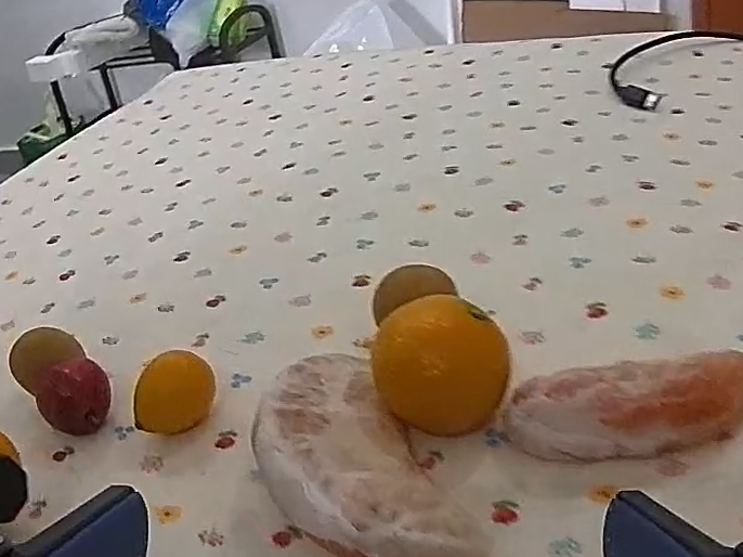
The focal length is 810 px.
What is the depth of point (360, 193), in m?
0.363
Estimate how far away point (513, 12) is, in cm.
161.6
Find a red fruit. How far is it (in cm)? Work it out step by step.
Position in the image: (76, 388)
Edge pixels: (73, 360), (73, 434)
Size in pixels = 434 - 360 = 74 px
True size: about 2.4 cm
Depth = focal length * true size / size in pixels = 810 * 2.4 / 74 = 26.3 cm
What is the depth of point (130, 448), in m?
0.245
